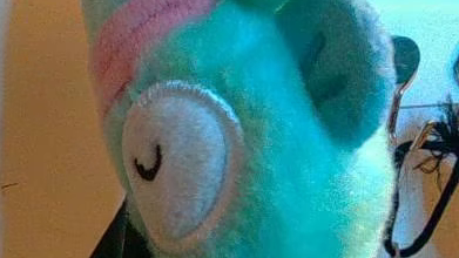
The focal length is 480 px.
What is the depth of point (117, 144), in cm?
6.6
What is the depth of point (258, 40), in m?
0.06
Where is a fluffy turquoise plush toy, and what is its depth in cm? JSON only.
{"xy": [241, 106], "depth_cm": 5.9}
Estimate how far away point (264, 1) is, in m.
0.06
